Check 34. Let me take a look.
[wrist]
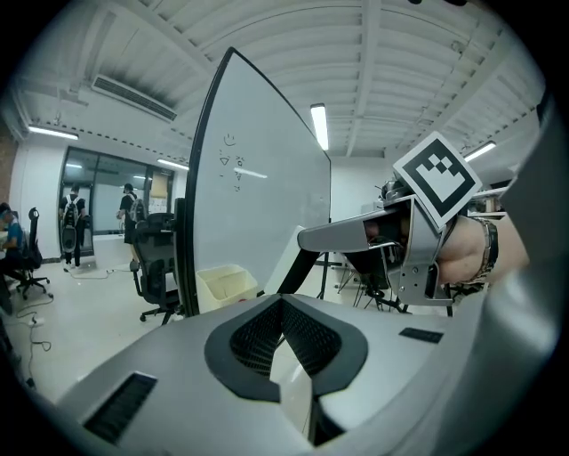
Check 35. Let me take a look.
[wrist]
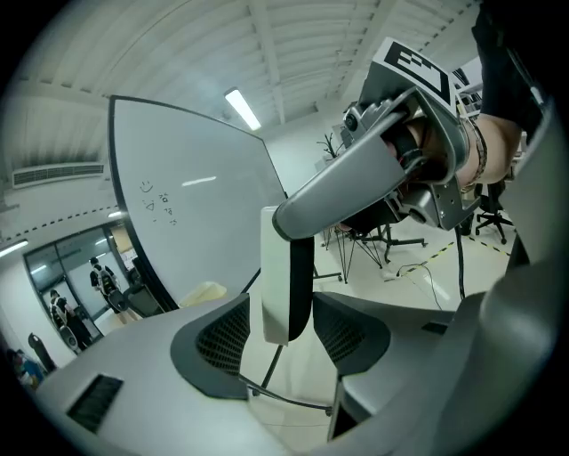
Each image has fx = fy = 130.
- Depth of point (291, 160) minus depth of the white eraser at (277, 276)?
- about 2.947 meters
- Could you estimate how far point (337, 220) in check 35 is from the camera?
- about 0.091 meters
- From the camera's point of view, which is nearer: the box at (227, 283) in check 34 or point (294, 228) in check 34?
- the box at (227, 283) in check 34
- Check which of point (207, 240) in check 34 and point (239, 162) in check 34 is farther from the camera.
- point (239, 162) in check 34
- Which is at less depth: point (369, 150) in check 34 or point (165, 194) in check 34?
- point (369, 150) in check 34
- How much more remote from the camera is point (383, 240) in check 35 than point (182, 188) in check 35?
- about 1.168 meters
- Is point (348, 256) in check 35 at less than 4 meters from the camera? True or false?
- true
